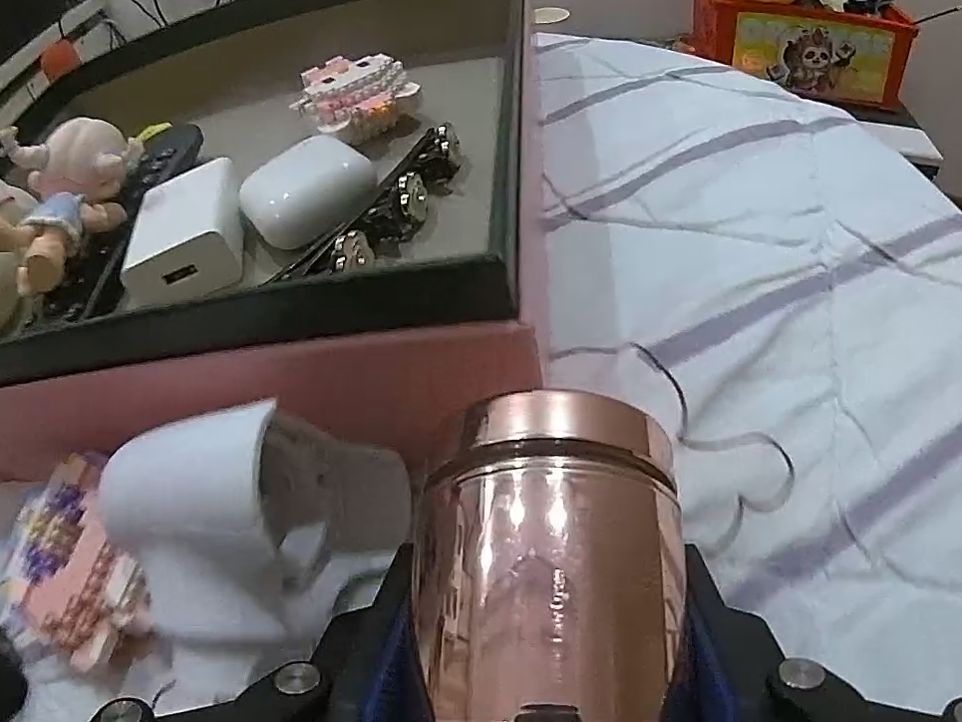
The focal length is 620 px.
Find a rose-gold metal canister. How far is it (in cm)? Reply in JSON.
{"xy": [546, 572], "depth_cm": 8.2}
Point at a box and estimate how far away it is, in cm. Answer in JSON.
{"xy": [823, 55], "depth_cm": 73.2}
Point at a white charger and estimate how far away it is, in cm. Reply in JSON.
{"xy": [186, 244], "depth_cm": 16.3}
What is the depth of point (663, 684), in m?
0.08
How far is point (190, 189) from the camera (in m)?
0.18
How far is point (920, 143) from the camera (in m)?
0.73
